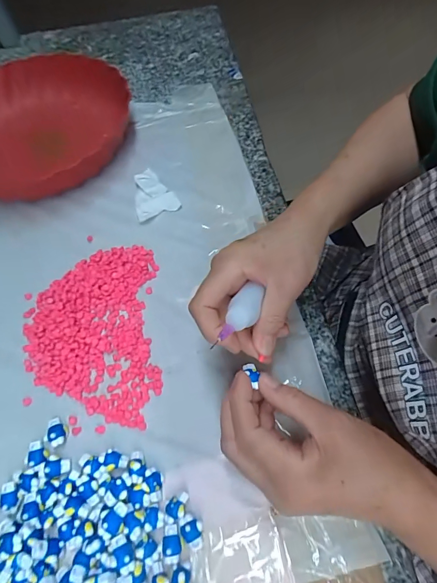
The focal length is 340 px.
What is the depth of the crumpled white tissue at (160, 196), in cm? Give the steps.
Opposite edges: (145, 170), (160, 214)
Real size ≈ 5.2 cm
Size in pixels = √((160 − 145)² + (214 − 170)²) = 46 px
Distance from the camera = focal length × real size ÷ size in pixels = 340 × 5.2 ÷ 46 = 38.4 cm
